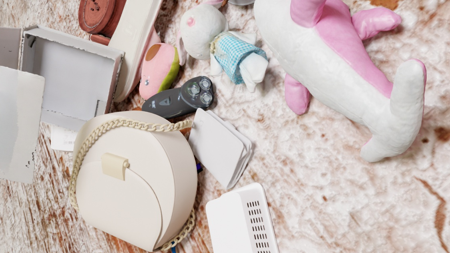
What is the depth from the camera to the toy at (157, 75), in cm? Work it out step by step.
Opposite edges: (154, 44), (145, 100)
True size across the line of sight ≈ 10.2 cm
Size in the image = √((154 - 145)² + (100 - 44)²) = 57 px
Focal length ≈ 370 px
Distance = focal length · true size / size in the image = 370 · 10.2 / 57 = 66.2 cm
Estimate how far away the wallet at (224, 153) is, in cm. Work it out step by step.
Opposite edges: (192, 121), (245, 167)
True size across the line of sight ≈ 10.7 cm
Size in the image = √((245 - 192)² + (167 - 121)²) = 70 px
Distance = focal length · true size / size in the image = 370 · 10.7 / 70 = 56.6 cm
